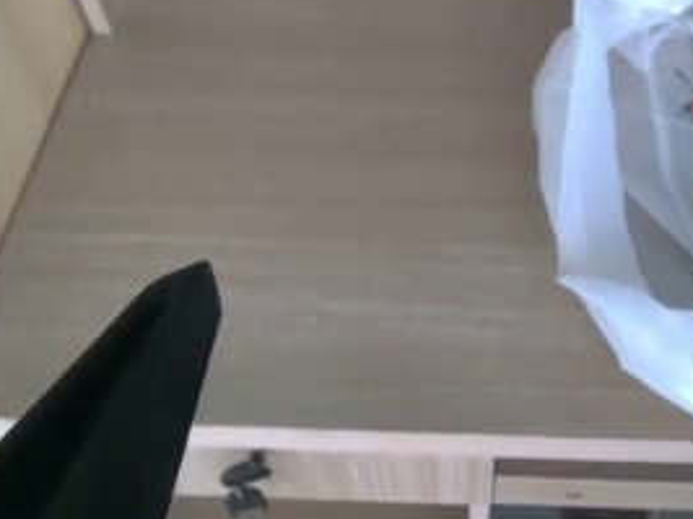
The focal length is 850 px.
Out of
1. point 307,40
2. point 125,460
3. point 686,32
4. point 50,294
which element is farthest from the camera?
point 307,40

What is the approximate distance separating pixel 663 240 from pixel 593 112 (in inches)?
3.57

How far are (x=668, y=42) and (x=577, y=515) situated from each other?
0.712 metres

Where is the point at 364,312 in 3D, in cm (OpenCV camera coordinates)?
(1.2, 3.3, 51.8)

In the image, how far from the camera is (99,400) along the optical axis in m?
0.100

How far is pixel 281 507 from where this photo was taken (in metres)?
1.070

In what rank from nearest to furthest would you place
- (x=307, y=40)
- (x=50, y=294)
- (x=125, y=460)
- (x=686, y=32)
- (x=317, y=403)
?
(x=125, y=460) → (x=317, y=403) → (x=50, y=294) → (x=686, y=32) → (x=307, y=40)

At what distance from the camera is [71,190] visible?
0.597 m

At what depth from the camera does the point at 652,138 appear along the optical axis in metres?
0.571

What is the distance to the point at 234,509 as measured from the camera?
53.5 cm

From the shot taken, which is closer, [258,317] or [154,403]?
[154,403]

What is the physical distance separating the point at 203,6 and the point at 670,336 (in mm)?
474

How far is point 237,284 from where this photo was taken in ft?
1.769

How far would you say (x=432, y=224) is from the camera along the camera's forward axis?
21.84 inches

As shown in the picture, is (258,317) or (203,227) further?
(203,227)

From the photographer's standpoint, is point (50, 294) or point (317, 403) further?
point (50, 294)

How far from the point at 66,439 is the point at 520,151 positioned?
1.712 feet

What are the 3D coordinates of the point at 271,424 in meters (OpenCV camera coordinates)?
(-0.040, 0.092, 0.478)

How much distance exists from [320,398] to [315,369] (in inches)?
0.74

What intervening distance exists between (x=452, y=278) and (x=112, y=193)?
0.232m

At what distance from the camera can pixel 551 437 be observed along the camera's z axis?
45.4cm

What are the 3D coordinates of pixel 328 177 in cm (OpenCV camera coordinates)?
(-1.1, -5.3, 58.6)

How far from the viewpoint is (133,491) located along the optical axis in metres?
0.103
